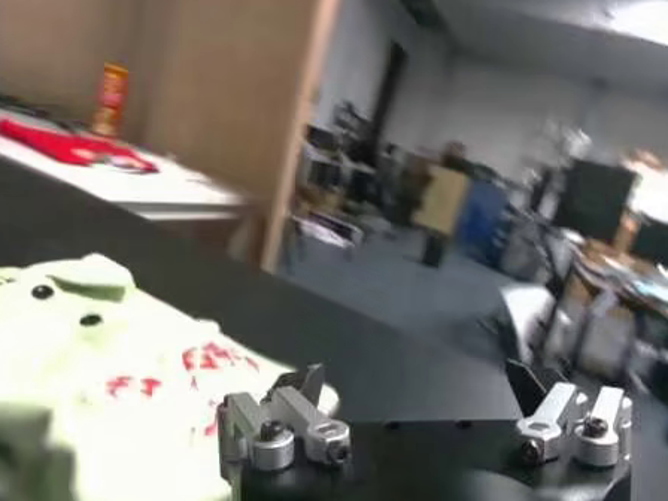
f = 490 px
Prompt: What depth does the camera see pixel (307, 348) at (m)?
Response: About 0.449 meters.

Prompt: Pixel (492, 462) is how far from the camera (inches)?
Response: Estimated at 5.6 inches.

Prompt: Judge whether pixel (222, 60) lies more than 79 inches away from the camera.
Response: no

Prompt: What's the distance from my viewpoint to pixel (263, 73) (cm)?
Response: The camera is 157.1 centimeters from pixel (263, 73).

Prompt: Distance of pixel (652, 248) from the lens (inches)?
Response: Pixel (652, 248) sits about 68.4 inches away.

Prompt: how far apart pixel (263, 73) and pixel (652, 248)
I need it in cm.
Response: Looks like 153.8 centimeters.

